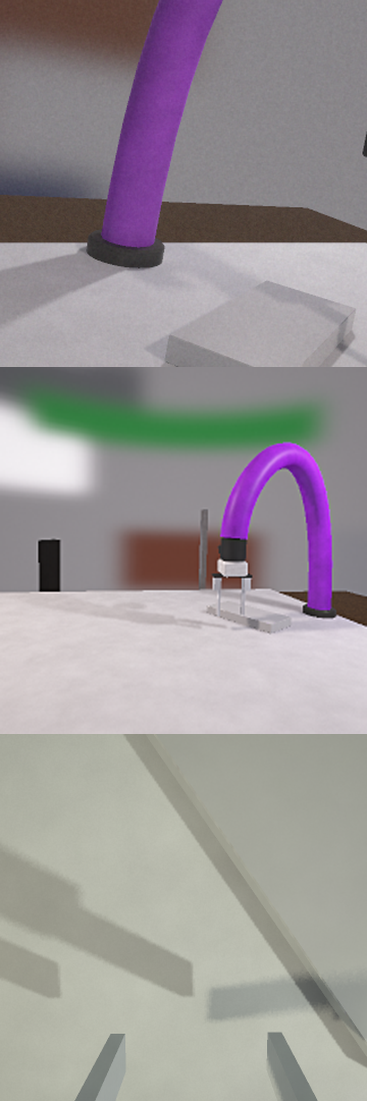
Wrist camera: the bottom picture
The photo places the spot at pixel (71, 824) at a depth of 176 mm.
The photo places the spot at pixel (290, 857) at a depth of 151 mm.
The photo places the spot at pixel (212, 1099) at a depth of 182 mm.
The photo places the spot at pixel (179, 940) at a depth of 177 mm.
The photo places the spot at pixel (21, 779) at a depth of 175 mm.
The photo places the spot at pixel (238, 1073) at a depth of 181 mm.
